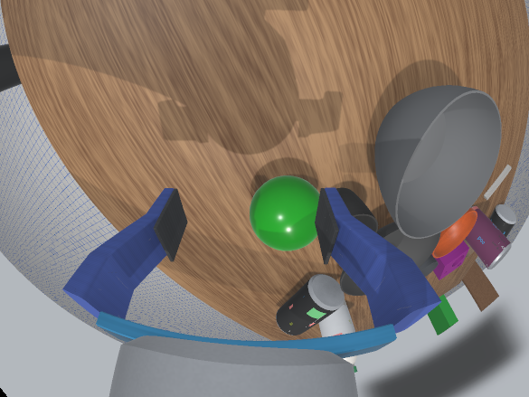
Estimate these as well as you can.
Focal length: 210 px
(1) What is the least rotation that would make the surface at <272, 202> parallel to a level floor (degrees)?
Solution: 64
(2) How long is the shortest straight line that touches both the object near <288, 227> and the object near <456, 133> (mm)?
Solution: 53
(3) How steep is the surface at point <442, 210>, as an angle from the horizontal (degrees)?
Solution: 81
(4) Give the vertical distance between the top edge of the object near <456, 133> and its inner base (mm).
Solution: 71
